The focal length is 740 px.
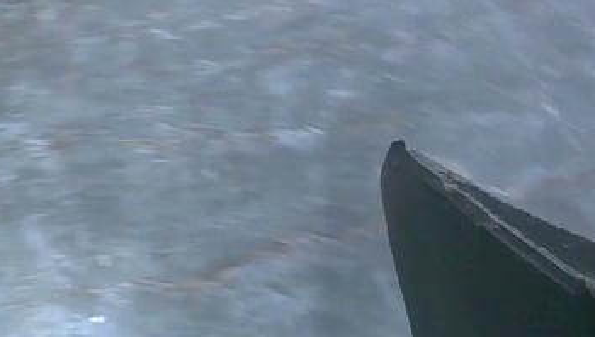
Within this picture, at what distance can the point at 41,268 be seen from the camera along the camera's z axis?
310mm

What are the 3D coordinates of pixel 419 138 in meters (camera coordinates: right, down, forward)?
(0.049, -0.013, 0.319)

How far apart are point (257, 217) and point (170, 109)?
6.2 centimetres

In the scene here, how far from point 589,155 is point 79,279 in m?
0.215

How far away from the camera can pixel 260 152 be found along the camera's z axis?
12.59 inches

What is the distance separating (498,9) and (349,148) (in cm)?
9.1

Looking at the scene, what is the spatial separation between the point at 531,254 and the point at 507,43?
0.812 feet

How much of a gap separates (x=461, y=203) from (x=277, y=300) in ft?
0.652

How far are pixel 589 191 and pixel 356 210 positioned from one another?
0.298 feet

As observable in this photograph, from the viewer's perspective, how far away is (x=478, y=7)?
0.332 metres

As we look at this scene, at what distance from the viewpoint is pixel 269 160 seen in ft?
1.046

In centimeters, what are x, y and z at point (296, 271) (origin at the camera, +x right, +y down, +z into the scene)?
(-0.2, 4.1, 30.8)

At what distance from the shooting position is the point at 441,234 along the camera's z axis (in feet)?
0.405

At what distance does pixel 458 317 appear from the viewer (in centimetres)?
11.8

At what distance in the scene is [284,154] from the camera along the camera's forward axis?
31.9 cm

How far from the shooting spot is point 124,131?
0.324 meters

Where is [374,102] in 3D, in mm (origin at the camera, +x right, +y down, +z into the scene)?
(32, -29, 324)

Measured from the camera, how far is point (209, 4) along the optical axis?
0.337m
